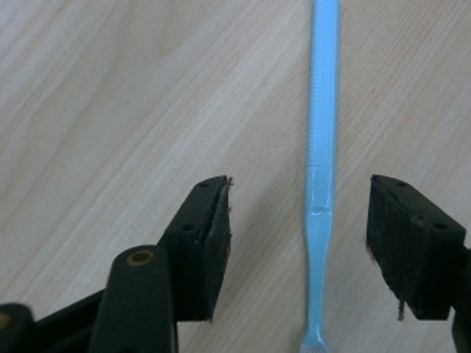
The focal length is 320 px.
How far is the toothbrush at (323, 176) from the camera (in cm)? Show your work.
Real size ≈ 1.3 cm
Opposite edges: (307, 176), (335, 177)
Apparent size = √((335 − 307)² + (177 − 176)²) = 28 px
Distance = focal length × real size / apparent size = 320 × 1.3 / 28 = 14.9 cm
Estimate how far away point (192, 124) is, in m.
0.145
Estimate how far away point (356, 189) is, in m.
0.145
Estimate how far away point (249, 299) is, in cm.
13.8
